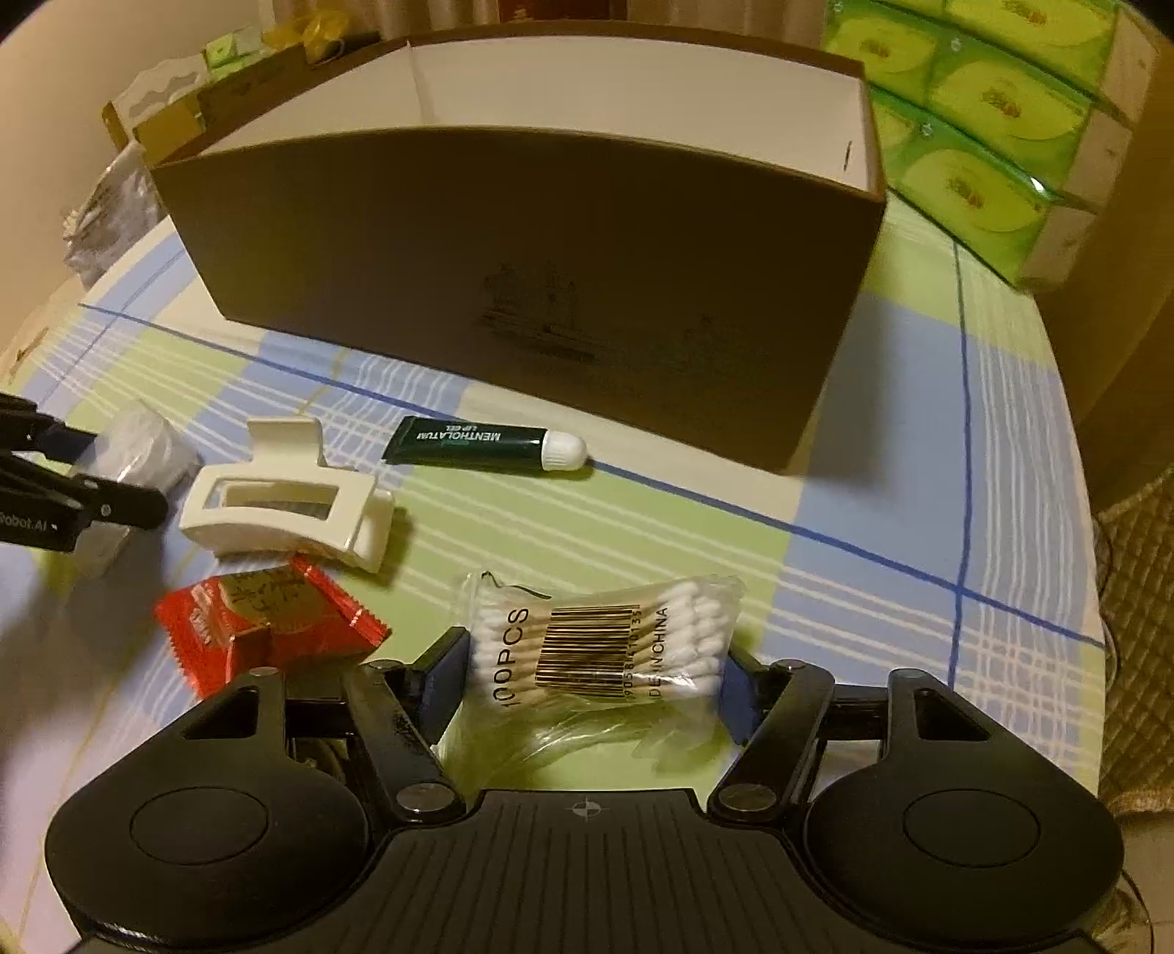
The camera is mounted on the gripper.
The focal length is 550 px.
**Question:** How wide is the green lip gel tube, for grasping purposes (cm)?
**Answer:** About 1.8 cm across.

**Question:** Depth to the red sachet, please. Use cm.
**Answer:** Around 13.6 cm.

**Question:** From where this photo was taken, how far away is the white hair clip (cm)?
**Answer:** The white hair clip sits about 18.0 cm away.

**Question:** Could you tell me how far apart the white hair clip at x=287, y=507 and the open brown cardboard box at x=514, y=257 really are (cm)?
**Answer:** Roughly 11.9 cm.

